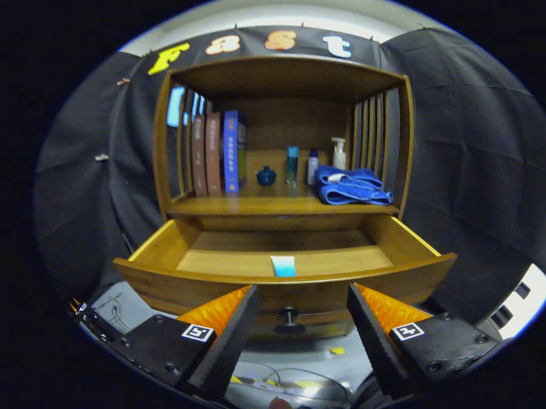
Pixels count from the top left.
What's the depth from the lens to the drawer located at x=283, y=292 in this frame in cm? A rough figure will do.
Estimated at 18 centimetres.
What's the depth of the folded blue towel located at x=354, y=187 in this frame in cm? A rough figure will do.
Estimated at 38 centimetres.
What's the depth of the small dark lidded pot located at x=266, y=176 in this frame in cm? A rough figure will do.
Estimated at 56 centimetres.
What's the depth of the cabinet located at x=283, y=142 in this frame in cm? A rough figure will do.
Estimated at 62 centimetres.
